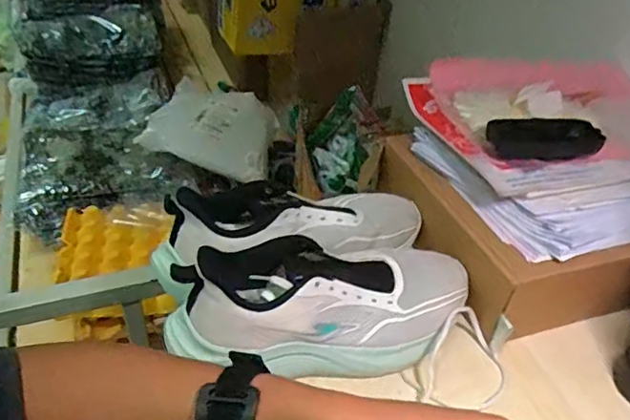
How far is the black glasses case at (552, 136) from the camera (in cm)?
55.4
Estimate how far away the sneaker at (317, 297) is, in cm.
47.0
